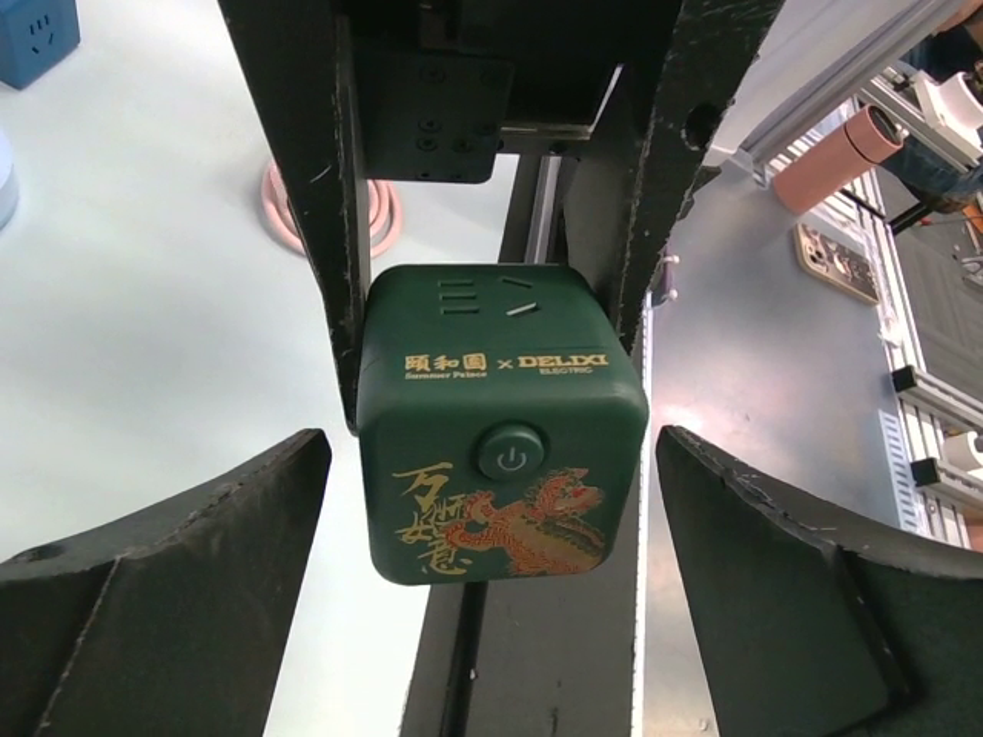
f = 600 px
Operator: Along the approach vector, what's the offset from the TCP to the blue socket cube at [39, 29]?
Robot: About 30.0 centimeters
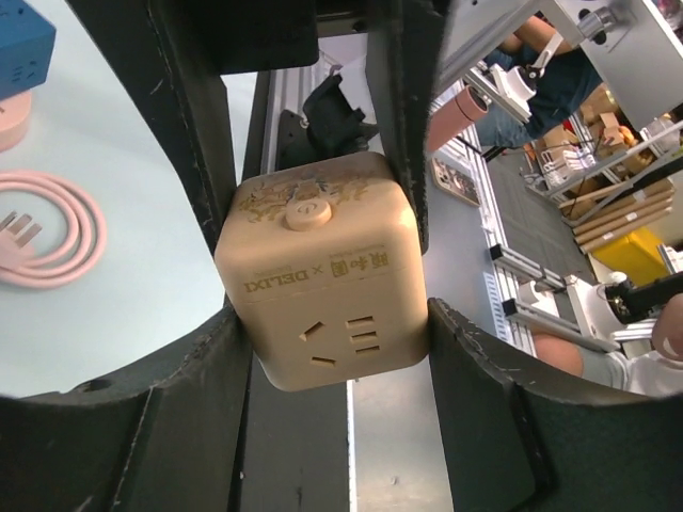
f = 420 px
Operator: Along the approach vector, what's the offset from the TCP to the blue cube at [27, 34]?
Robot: About 25.6 centimeters
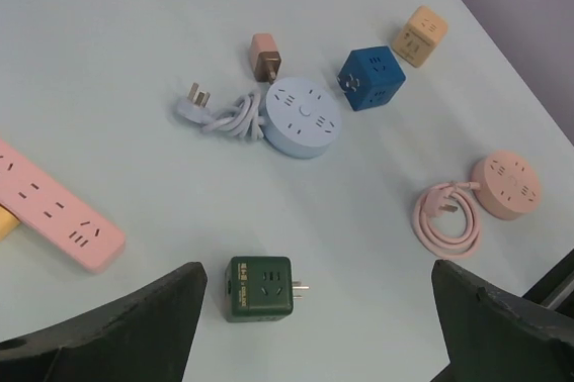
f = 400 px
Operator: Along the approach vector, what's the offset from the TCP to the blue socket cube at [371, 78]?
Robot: About 37.2 centimeters
